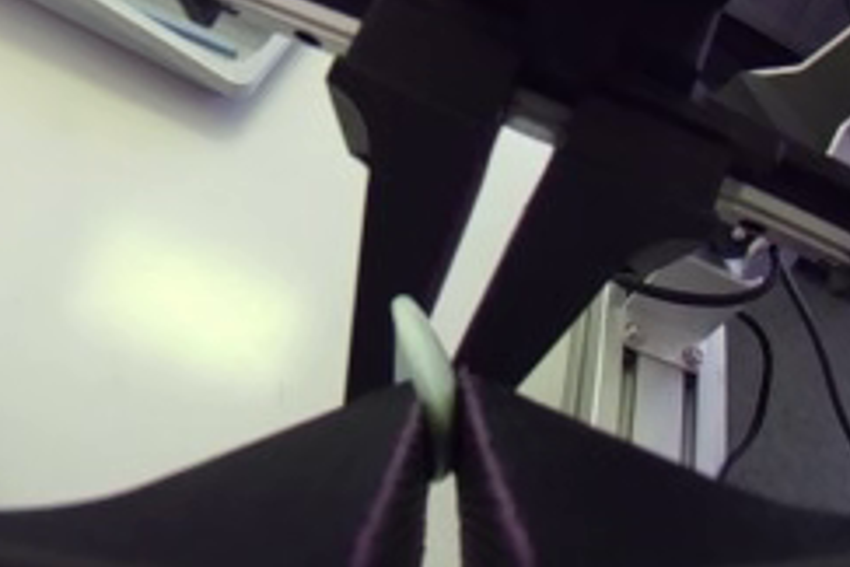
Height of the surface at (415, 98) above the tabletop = 26.6 cm
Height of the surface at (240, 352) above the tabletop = 0.0 cm
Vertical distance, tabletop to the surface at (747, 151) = 27.7 cm
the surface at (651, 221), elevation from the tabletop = 26.8 cm
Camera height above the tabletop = 35.1 cm
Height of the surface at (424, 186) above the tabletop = 25.7 cm
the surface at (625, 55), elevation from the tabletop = 28.0 cm
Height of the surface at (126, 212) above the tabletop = 0.0 cm
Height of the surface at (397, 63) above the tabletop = 26.7 cm
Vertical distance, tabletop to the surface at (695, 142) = 27.5 cm
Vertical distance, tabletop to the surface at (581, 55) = 27.8 cm
